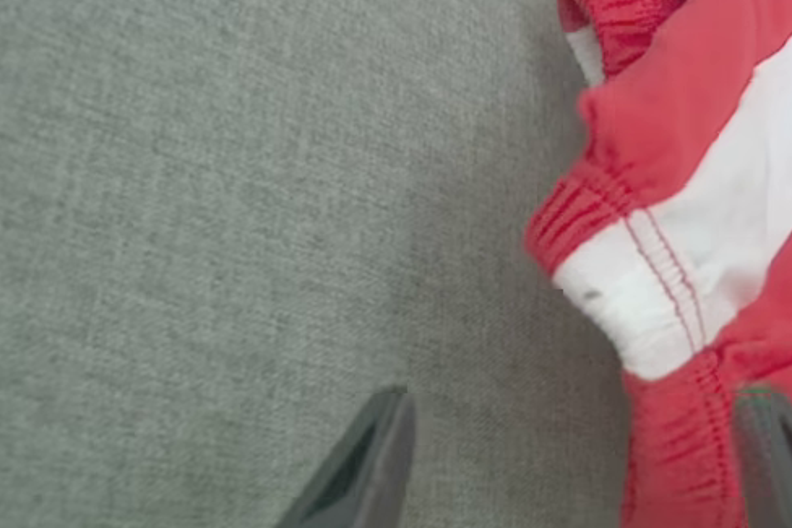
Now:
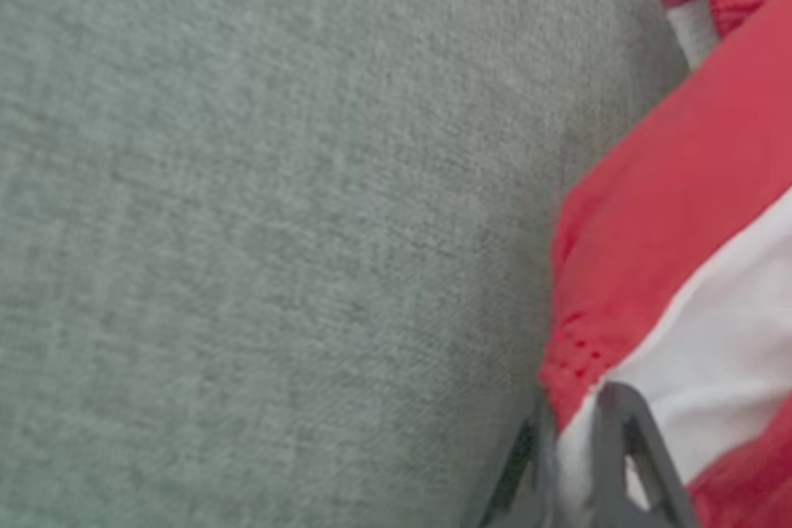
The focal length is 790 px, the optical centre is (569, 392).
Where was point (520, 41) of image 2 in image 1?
[440, 62]
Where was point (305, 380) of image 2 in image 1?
[282, 284]
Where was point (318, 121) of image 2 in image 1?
[288, 116]
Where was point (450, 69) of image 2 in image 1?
[385, 82]
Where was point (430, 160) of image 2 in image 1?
[370, 143]
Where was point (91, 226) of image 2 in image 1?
[140, 180]
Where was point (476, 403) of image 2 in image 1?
[407, 309]
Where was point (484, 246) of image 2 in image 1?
[412, 203]
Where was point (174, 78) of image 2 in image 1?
[190, 89]
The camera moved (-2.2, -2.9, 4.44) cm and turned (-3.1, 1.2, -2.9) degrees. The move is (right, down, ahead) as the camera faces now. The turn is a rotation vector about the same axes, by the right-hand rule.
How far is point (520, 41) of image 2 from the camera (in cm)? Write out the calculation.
Match in image 1: (440, 62)
Lens distortion: small
Corrected for the turn = (440, 62) rotated by (3.1, -1.2, 2.9) degrees = (438, 3)
Shift in x = 438 − 520 = -82 px
Pixels from centre = 438 − 569 = -131 px
Depth = (focal length × move right − pixels from centre × move ahead) ÷ shift = (790 × (-2.2) − (-131) × 4.44) ÷ (-82) = (-1738 − (-581.64)) ÷ (-82) = -1156.36 ÷ (-82) = 14.1 cm
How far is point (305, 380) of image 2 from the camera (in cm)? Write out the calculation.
Match in image 1: (282, 284)
Lens distortion: small
Corrected for the turn = (282, 284) rotated by (3.1, -1.2, 2.9) degrees = (267, 224)
Shift in y = 224 − 380 = -156 px
Pixels from centre = 224 − 392 = -168 px
Depth = (focal length × move down − pixels from centre × move ahead) ÷ shift = (790 × (-2.9) − (-168) × 4.44) ÷ (-156) = (-2291 − (-745.92)) ÷ (-156) = -1545.08 ÷ (-156) = 9.9 cm
